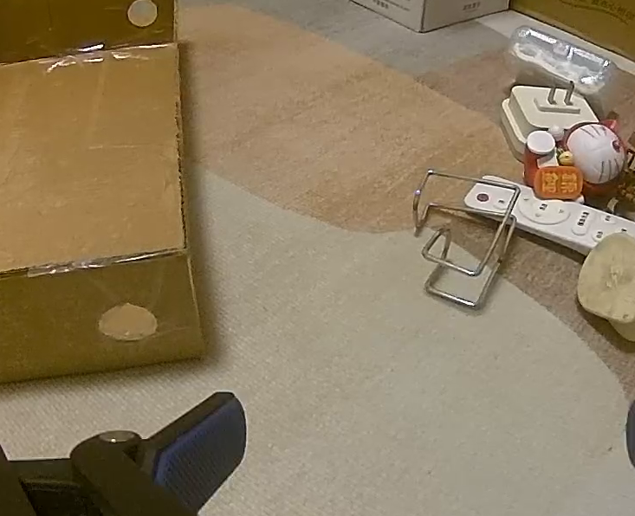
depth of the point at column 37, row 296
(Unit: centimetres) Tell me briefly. 23.9 cm, roughly.
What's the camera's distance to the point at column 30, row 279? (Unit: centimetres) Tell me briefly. 23.2 cm, roughly.
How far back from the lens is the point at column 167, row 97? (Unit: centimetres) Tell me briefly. 44.6 cm.
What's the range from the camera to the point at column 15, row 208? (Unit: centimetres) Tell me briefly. Somewhere near 35.6 cm.
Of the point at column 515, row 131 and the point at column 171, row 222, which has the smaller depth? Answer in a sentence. The point at column 171, row 222 is in front.
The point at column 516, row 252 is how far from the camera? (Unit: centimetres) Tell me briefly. Maybe 34.3 cm.
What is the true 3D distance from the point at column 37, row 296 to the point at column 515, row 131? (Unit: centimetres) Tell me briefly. Straight line: 30.9 cm.
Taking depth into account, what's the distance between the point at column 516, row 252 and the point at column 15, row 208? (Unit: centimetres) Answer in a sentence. I get 29.3 cm.
